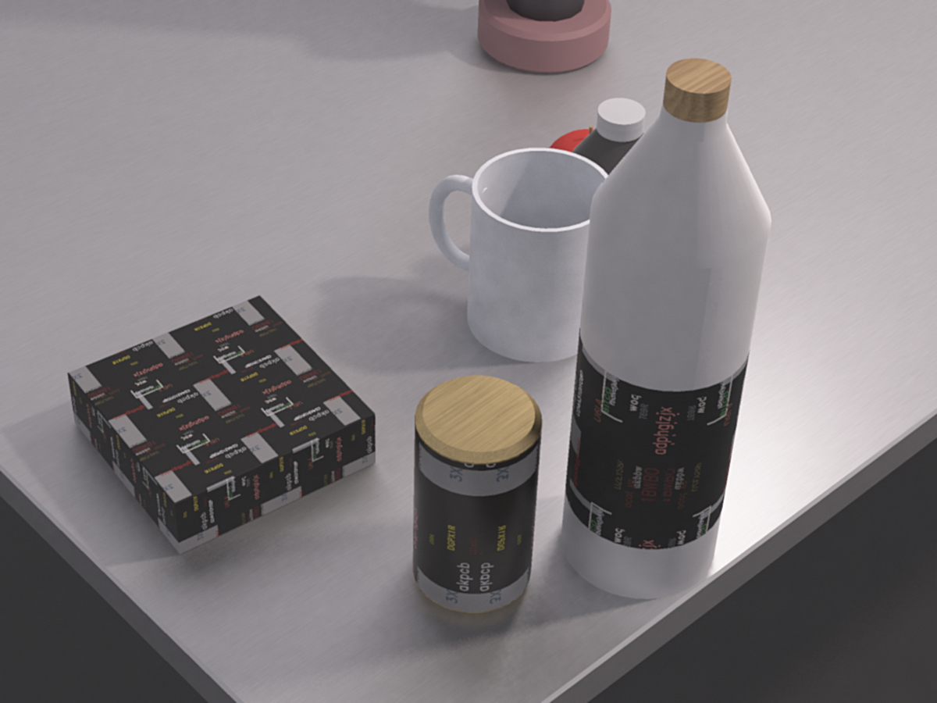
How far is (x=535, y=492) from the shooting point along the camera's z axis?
0.97m

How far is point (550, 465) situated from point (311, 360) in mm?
155

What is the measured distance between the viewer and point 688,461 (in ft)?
3.11

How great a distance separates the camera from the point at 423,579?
99.9cm

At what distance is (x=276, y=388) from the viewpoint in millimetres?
1074

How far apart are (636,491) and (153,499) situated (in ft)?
0.90

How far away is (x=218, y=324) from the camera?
111.6cm

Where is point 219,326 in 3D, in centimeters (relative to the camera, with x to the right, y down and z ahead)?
(-15.1, -1.5, 111.5)

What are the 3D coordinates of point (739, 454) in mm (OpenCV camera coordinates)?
(163, 62, 1103)

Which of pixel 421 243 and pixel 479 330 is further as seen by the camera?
pixel 421 243

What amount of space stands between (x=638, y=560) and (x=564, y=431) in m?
0.14

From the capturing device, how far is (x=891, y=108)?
1395mm

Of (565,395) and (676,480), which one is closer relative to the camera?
(676,480)

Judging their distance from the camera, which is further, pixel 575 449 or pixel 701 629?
pixel 701 629

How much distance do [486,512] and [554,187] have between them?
29.9 cm

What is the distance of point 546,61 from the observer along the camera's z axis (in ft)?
4.61

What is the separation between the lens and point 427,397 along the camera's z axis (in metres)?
0.95

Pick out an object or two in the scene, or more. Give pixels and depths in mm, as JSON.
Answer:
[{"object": "box", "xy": [222, 421], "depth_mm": 1052}, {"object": "mug", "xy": [523, 261], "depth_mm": 1110}]
